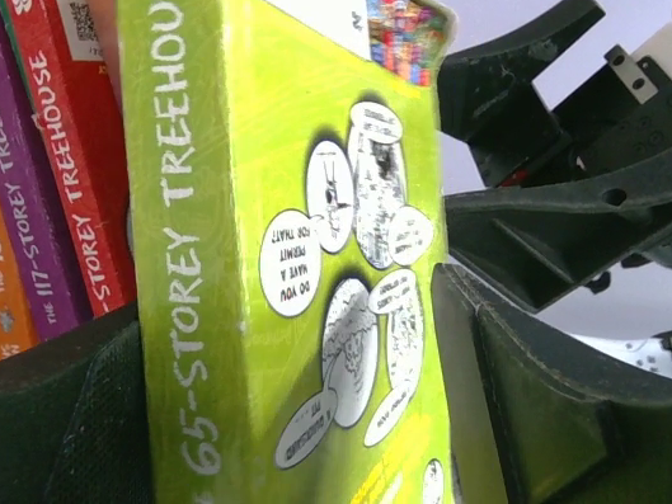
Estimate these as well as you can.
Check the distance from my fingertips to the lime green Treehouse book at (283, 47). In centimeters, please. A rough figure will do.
6 cm

